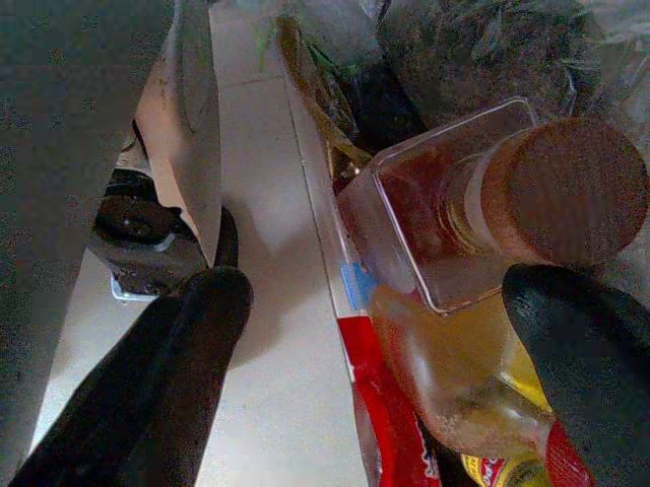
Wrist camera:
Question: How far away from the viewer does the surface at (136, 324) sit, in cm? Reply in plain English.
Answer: The depth is 7.2 cm.

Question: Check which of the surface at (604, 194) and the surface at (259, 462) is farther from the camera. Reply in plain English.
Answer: the surface at (259, 462)

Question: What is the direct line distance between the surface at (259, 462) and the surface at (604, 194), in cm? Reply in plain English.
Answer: Estimated: 53.2 cm.

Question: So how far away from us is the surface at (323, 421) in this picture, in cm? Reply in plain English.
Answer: Approximately 51.7 cm.

